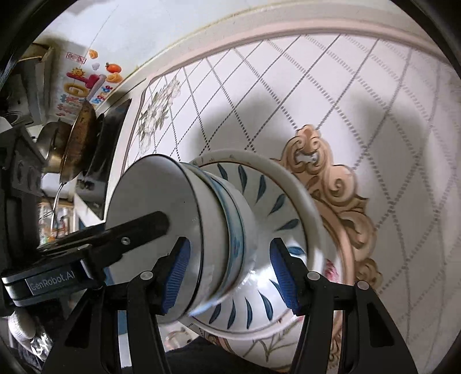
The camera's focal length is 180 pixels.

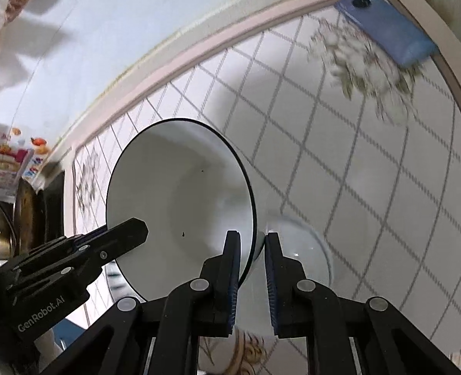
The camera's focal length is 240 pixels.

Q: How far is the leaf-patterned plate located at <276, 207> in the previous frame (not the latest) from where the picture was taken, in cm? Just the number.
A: 15
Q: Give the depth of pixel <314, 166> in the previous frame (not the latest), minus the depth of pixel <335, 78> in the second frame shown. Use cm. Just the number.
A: -8
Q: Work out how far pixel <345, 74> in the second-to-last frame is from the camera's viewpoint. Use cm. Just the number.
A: 15
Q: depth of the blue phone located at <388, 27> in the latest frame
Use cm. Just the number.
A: 21
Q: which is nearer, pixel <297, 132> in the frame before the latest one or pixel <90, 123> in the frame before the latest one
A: pixel <297, 132> in the frame before the latest one
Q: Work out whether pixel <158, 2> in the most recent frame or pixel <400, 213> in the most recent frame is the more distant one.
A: pixel <158, 2> in the most recent frame
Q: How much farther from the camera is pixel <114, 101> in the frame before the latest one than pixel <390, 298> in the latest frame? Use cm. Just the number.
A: 38
